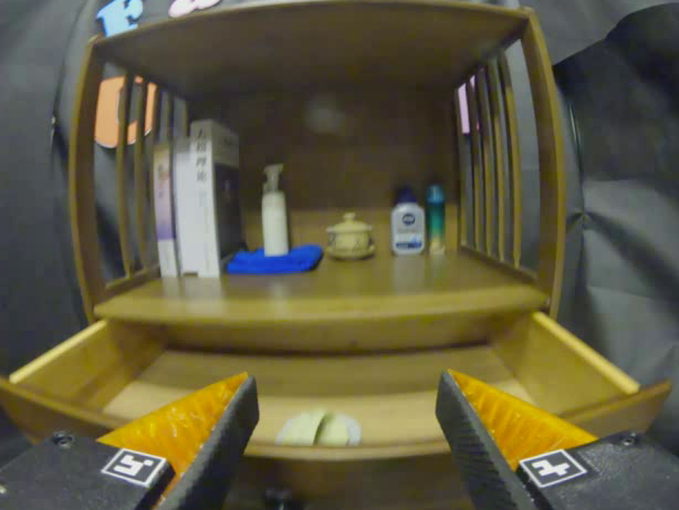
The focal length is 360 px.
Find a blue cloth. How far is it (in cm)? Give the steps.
Location: (249, 262)
Edges: (226, 266), (321, 256)
Size in the image = √((321 − 226)² + (266 − 256)²) = 96 px
True size ≈ 15.6 cm
Depth = focal length × true size / size in the image = 360 × 15.6 / 96 = 58.5 cm
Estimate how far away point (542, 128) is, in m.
0.349
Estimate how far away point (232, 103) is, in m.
0.641
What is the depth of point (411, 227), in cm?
66.3
